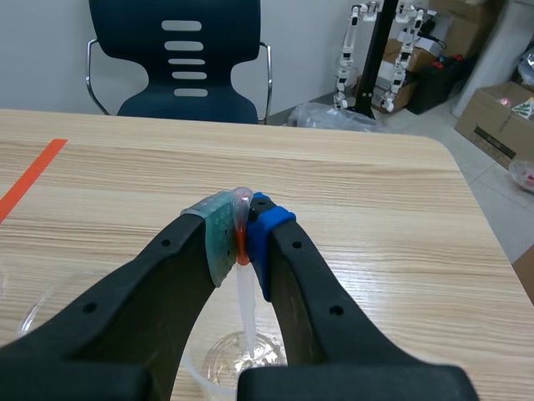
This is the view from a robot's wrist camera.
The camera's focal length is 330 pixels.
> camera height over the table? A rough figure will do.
approx. 27 cm
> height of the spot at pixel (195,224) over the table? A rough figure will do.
approx. 20 cm
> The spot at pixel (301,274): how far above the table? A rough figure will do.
approx. 20 cm
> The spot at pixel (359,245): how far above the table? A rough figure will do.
approx. 0 cm
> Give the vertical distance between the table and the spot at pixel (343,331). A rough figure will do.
approx. 21 cm
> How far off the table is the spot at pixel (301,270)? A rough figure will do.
approx. 20 cm
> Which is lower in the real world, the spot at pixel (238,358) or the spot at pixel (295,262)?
the spot at pixel (238,358)
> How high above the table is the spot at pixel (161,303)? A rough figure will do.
approx. 19 cm
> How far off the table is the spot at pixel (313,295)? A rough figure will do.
approx. 21 cm
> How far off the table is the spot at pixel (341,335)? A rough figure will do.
approx. 21 cm
